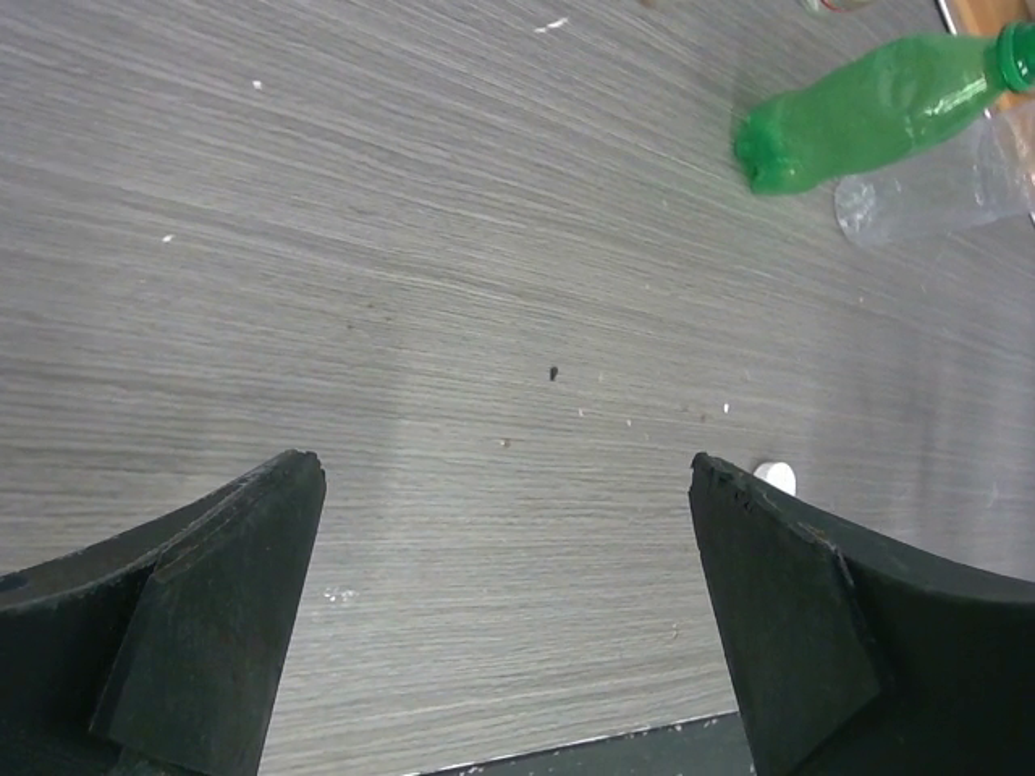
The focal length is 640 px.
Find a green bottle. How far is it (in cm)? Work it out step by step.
Pixel: (914, 92)
Endpoints: (870, 53), (909, 152)
Size in the image = sqrt((909 - 870)**2 + (152 - 53)**2) = 106 px
Physical size ~ 5.6 cm
Depth = focal length * physical size / size in the image = 640 * 5.6 / 106 = 33.8 cm
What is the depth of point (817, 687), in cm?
8.9
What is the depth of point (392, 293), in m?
0.28
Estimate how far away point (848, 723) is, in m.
0.08
